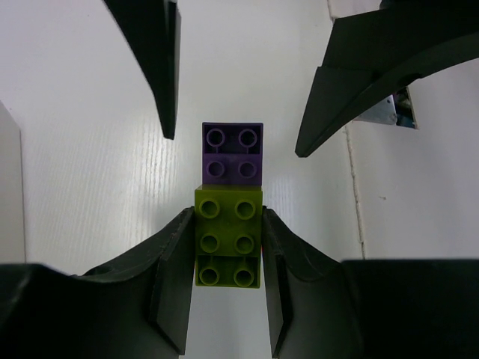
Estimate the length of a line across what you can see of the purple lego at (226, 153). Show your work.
True size ≈ 3.0 cm
Opposite edges: (204, 153), (262, 154)
Size in the image = √((262 - 204)² + (154 - 153)²) = 58 px
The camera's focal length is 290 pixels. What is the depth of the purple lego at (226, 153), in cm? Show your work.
Depth = focal length × true size / size in the image = 290 × 3.0 / 58 = 15.0 cm
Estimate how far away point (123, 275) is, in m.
0.068
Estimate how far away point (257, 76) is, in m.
0.430
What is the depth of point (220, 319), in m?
0.317
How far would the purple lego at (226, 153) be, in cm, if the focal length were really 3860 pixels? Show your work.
Depth = focal length × true size / size in the image = 3860 × 3.0 / 58 = 199.7 cm
